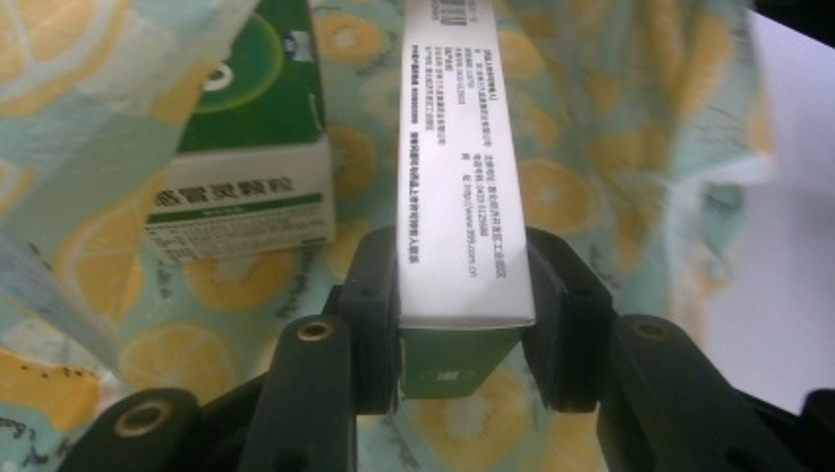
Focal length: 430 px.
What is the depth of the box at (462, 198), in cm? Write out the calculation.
Real size: about 2.5 cm
Endpoints: (398, 198), (518, 198)
Size in pixels = 518 - 398 = 120 px
Depth = focal length * real size / size in pixels = 430 * 2.5 / 120 = 9.0 cm
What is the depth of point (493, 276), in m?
0.079
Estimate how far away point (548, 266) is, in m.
0.075
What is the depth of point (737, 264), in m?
0.236
